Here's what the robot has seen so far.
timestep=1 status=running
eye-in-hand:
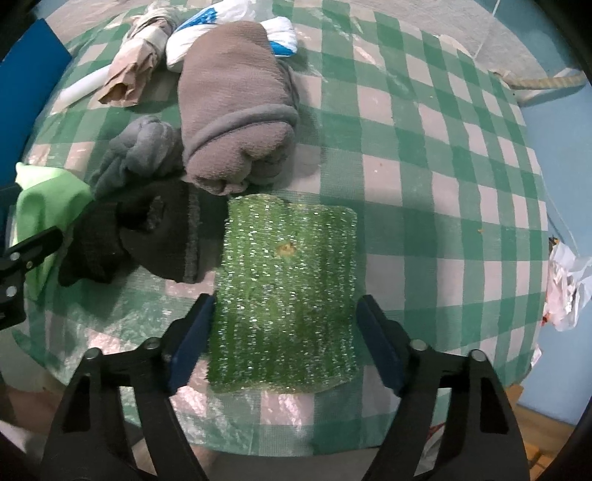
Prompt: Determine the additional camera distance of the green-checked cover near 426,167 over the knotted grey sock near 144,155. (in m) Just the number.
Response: 0.046

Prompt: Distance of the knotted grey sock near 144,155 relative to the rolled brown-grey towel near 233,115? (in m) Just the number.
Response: 0.059

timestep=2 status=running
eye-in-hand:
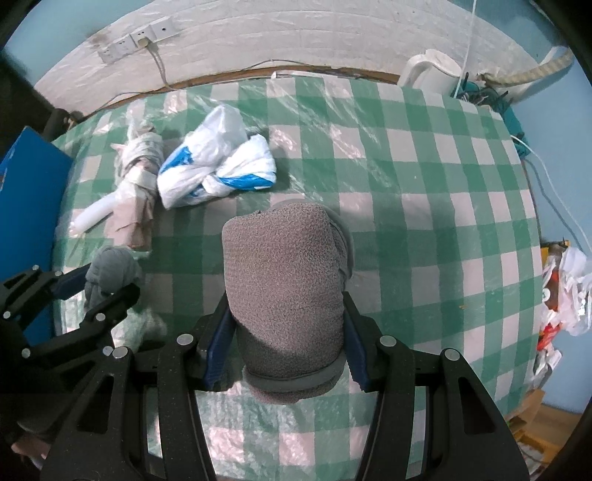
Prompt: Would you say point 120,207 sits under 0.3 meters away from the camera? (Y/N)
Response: Y

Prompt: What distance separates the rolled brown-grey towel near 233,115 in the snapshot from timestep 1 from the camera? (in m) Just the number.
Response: 0.077

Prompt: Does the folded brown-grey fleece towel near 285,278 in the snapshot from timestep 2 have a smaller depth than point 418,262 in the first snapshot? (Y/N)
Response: Y

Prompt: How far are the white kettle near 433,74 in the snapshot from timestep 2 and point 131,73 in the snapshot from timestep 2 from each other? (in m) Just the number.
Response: 1.025

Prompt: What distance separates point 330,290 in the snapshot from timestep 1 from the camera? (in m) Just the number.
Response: 0.113

